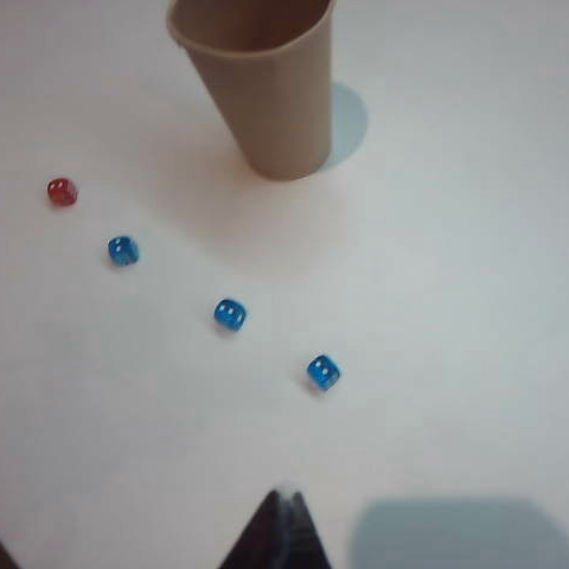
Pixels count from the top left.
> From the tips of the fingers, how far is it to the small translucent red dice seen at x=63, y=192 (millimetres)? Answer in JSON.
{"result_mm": 277}
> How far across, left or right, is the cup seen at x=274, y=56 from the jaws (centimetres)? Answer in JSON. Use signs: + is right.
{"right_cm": -2.0}
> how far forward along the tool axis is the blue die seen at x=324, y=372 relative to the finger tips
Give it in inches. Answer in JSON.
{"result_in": 4.9}
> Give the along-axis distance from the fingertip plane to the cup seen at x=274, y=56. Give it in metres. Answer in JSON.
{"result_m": 0.180}
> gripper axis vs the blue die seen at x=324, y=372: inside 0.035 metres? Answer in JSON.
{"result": false}
